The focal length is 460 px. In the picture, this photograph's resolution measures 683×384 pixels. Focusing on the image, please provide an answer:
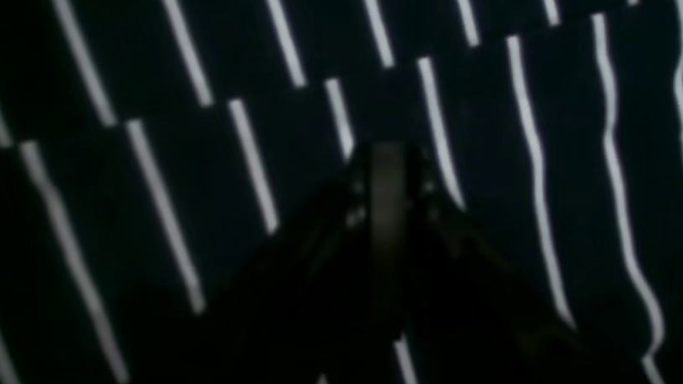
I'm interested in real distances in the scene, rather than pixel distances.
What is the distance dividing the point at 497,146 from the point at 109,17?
116mm

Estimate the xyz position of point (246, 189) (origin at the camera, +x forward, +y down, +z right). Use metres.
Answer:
(0.133, -0.001, -0.026)

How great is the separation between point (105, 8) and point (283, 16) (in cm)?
4.6

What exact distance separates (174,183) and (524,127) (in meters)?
0.107

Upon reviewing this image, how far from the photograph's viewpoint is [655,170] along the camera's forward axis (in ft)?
0.508

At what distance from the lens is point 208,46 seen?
13.0 centimetres

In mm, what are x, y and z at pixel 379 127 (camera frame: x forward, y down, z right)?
(134, -19, 12)

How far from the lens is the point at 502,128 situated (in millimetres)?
141

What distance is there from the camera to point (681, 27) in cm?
14.9

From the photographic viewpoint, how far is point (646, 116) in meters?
0.152

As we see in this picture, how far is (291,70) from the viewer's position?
0.430 ft

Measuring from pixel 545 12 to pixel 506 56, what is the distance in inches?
0.77

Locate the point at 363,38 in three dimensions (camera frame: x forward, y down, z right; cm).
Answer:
(13.2, -4.4, 0.7)

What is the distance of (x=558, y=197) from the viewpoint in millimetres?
149

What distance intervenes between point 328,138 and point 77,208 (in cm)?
7.1

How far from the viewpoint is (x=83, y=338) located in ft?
0.450

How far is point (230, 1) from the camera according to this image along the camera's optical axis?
5.07 inches

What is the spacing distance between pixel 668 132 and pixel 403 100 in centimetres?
10.1
